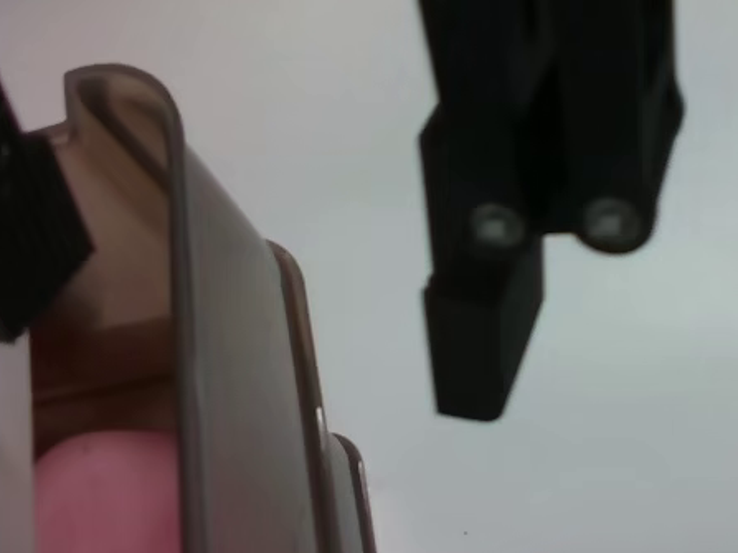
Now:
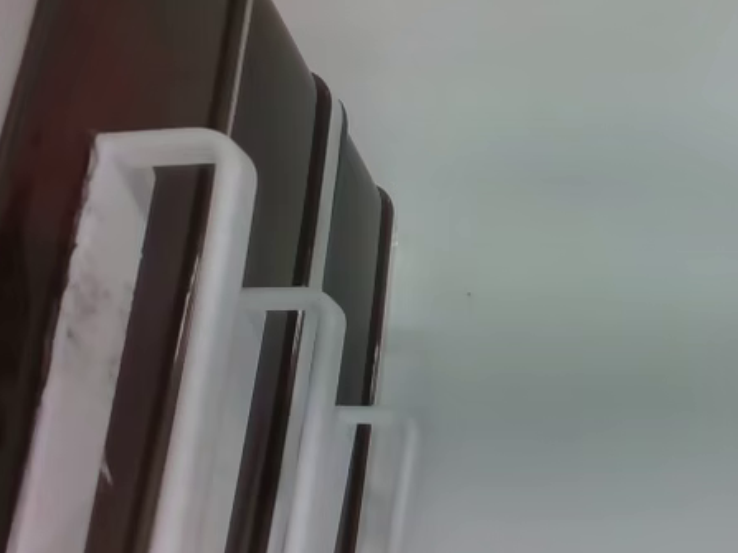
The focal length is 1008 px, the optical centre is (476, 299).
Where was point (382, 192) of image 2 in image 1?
[346, 442]
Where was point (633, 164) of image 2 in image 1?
[601, 351]
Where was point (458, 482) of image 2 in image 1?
out of view
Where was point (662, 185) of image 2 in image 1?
[638, 368]
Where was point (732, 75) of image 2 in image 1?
[675, 235]
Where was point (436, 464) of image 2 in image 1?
out of view
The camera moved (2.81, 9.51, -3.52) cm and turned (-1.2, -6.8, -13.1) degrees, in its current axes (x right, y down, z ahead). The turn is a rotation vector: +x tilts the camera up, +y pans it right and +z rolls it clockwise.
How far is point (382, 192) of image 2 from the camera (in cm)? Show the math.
In image 1: (346, 442)
Lens distortion: small
Without the rotation = (346, 442) rotated by (1.2, 6.8, 13.1) degrees = (439, 400)
Shift in y = 400 - 192 = 208 px
Pixels from centre = 400 - 299 = 101 px
Depth = (focal length * move down - pixels from centre * move ahead) / shift = (1008 * 9.51 - 101 * (-3.52)) / 208 = (9586.08 - (-355.52)) / 208 = 9941.6 / 208 = 47.8 cm
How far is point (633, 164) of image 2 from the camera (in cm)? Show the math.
In image 1: (601, 351)
Lens distortion: small
Without the rotation = (601, 351) rotated by (1.2, 6.8, 13.1) degrees = (711, 372)
Shift in y = 372 - 164 = 208 px
Pixels from centre = 372 - 299 = 73 px
Depth = (focal length * move down - pixels from centre * move ahead) / shift = (1008 * 9.51 - 73 * (-3.52)) / 208 = (9586.08 - (-256.96)) / 208 = 9843.04 / 208 = 47.3 cm
